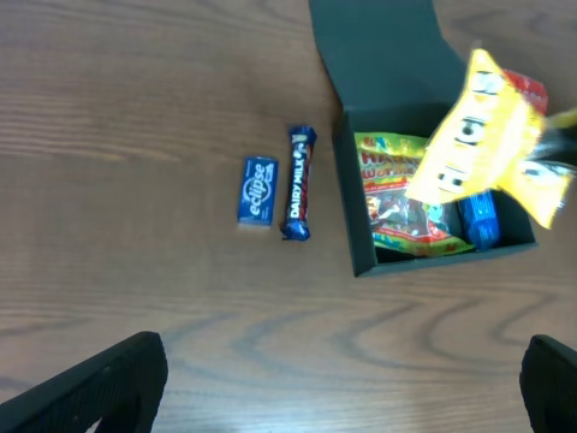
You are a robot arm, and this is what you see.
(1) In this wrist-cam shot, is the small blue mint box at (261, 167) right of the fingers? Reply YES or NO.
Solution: NO
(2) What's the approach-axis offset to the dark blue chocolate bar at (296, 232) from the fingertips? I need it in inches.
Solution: Around 13 in
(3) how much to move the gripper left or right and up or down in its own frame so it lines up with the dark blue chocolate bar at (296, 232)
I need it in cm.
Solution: Left: 5 cm / down: 14 cm
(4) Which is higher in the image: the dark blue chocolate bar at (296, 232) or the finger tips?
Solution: The dark blue chocolate bar at (296, 232)
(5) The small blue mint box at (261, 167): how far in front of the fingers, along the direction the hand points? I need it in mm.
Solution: Around 370 mm
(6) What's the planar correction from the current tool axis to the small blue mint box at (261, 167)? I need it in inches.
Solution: Left: 4 in / down: 3 in
